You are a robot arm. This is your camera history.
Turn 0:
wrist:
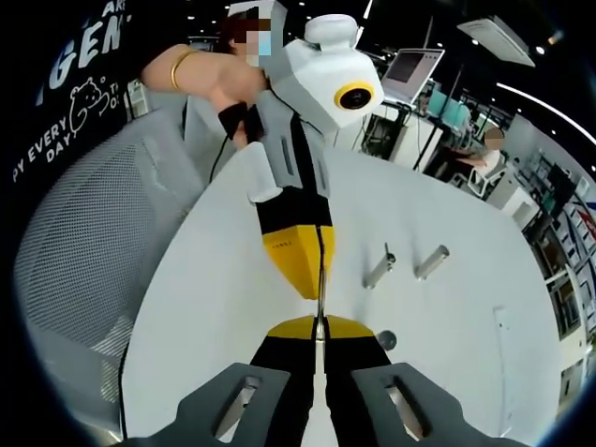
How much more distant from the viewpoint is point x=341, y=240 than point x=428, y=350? Around 110 millimetres, I think.
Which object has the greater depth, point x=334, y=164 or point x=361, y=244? Point x=334, y=164 is more distant.
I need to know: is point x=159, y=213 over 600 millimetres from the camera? Nope.
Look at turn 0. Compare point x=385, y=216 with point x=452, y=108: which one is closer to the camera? Point x=385, y=216 is closest.
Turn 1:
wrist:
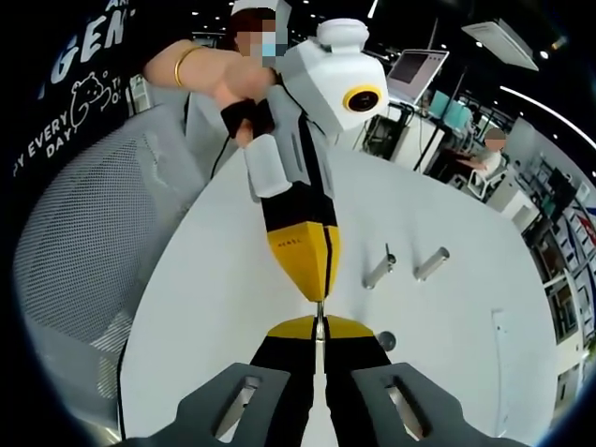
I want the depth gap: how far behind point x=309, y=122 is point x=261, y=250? Around 109 millimetres deeper.
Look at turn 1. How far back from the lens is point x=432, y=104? Its depth is about 1227 millimetres.
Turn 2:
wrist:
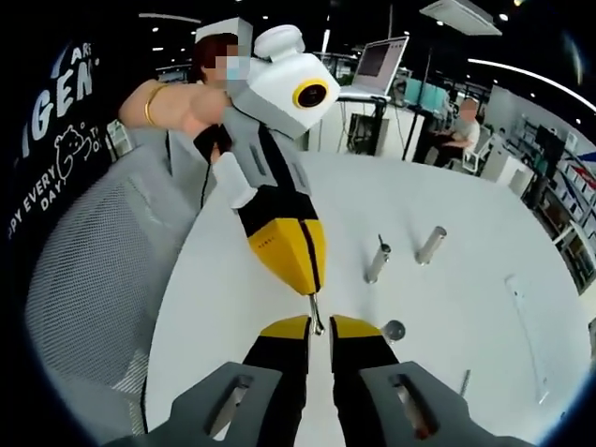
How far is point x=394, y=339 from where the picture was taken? About 122 millimetres from the camera.
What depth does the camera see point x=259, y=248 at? It's roughly 114 millimetres from the lens.
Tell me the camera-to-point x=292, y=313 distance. 206 millimetres from the camera.
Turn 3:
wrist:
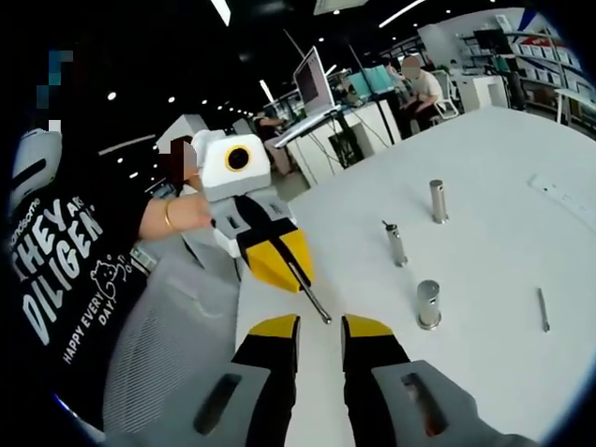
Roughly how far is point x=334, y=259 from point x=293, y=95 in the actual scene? About 5273 millimetres apart.
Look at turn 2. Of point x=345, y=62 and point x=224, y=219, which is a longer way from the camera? It's point x=345, y=62.
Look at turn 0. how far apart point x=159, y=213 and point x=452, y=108 Estimated: 1966 millimetres.
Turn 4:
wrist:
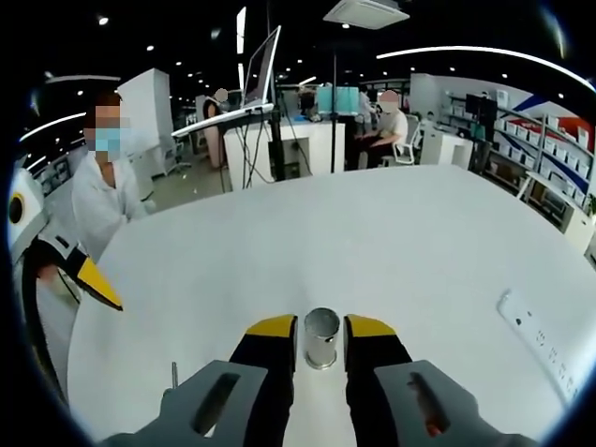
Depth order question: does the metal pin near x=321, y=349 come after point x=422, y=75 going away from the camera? Nope.
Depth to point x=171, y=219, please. That's 343 millimetres.
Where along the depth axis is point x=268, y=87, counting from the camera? Roughly 415 millimetres from the viewpoint.
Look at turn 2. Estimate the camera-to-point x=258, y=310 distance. I'd say 207 millimetres.
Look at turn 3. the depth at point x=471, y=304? The camera is 133 millimetres from point x=471, y=304.
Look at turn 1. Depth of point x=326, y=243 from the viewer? Approximately 127 millimetres.
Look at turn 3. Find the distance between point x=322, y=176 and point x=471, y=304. The distance is about 1945 millimetres.
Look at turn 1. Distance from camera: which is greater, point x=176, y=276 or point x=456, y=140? Point x=456, y=140, I'd say.
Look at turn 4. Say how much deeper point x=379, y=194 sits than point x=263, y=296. Close to 183 millimetres.
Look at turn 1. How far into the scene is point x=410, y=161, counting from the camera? Roughly 1791 millimetres.
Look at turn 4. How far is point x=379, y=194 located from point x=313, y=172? approx 1699 millimetres
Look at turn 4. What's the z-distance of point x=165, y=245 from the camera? The camera is 271 millimetres from point x=165, y=245.
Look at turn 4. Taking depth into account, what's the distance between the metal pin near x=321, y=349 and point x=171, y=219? Around 370 millimetres, point to point.
